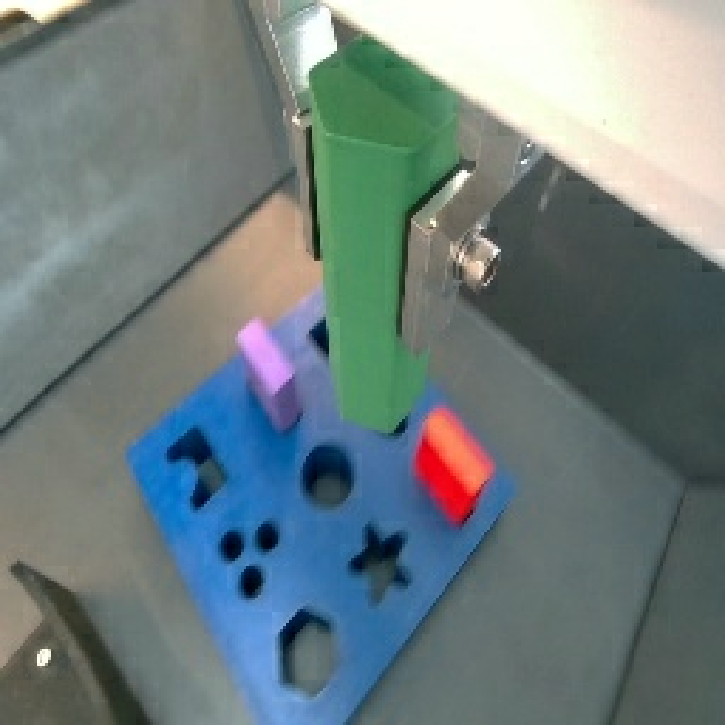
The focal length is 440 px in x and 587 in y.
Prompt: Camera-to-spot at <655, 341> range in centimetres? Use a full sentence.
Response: Seen from the camera, the spot at <655, 341> lies at a depth of 38 centimeters.

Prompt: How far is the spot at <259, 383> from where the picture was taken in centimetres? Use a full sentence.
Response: Relative to the camera, the spot at <259, 383> sits at a depth of 35 centimeters.

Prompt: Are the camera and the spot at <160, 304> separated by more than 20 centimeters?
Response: yep

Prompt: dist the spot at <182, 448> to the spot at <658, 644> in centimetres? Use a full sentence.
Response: Taking depth into account, the spot at <182, 448> and the spot at <658, 644> are 40 centimeters apart.

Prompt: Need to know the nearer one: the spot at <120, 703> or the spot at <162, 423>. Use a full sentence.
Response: The nearer to the camera, of the spot at <120, 703> and the spot at <162, 423>, is the spot at <120, 703>.

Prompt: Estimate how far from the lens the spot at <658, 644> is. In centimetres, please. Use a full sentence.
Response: The image puts the spot at <658, 644> at a depth of 34 centimeters.

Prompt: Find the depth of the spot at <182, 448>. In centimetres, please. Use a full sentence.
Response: By my estimate, the spot at <182, 448> is 38 centimeters from the camera.

